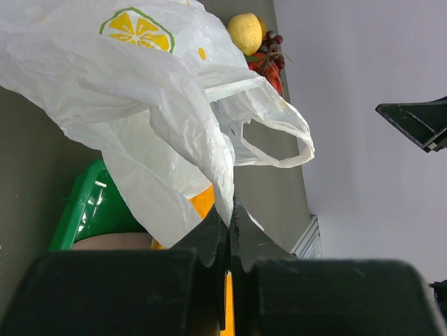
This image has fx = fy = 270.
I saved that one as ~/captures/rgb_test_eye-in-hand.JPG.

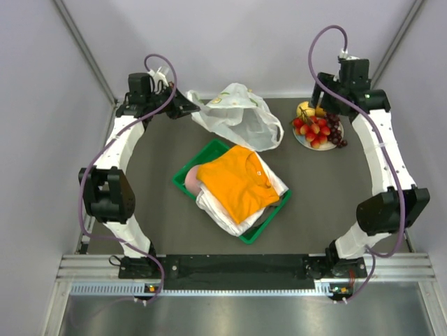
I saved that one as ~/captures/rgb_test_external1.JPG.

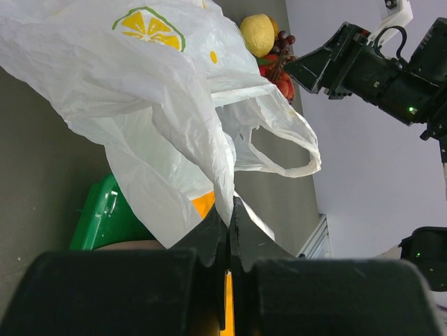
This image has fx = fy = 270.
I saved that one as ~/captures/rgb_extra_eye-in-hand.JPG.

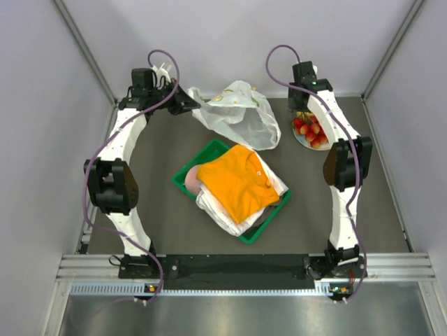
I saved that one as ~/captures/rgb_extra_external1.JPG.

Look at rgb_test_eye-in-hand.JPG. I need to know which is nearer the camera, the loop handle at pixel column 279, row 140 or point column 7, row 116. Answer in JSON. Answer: {"result": "point column 7, row 116"}
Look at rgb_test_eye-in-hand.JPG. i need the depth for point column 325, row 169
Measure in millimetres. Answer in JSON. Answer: {"result_mm": 878}
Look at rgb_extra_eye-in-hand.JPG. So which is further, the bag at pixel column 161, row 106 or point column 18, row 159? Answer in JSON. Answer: {"result": "point column 18, row 159"}
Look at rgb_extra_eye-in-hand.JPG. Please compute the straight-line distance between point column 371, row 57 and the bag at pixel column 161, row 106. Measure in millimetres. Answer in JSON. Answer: {"result_mm": 359}
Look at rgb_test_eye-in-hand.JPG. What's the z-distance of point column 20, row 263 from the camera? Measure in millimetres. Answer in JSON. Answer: {"result_mm": 282}
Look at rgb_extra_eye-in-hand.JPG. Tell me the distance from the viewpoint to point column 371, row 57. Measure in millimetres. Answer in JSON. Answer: {"result_mm": 368}
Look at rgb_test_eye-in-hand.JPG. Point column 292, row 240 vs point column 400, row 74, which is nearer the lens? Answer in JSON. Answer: {"result": "point column 400, row 74"}
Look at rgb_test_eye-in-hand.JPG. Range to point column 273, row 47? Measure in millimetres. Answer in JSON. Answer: {"result_mm": 608}
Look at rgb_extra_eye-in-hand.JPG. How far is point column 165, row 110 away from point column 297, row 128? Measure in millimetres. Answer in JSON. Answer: {"result_mm": 137}
